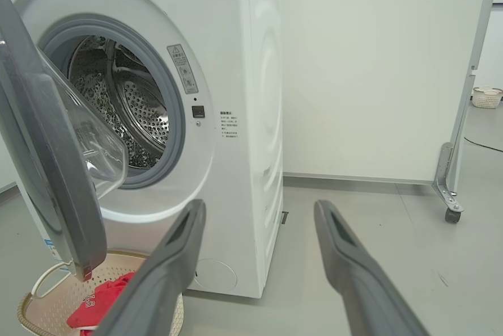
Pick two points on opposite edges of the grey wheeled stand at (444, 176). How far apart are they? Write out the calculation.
True size ≈ 25.2 cm
Opposite edges: (440, 150), (451, 222)
Size in the image = √((451 - 440)² + (222 - 150)²) = 73 px
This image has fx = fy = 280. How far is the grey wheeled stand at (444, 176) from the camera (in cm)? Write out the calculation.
Distance from the camera = focal length · true size / size in the image = 280 · 25.2 / 73 = 96.7 cm
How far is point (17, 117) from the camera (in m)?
0.249
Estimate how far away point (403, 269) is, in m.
0.750
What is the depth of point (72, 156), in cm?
27.5
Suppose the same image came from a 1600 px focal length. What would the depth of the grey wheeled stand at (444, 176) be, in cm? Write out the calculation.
Distance from the camera = focal length · true size / size in the image = 1600 · 25.2 / 73 = 552.3 cm
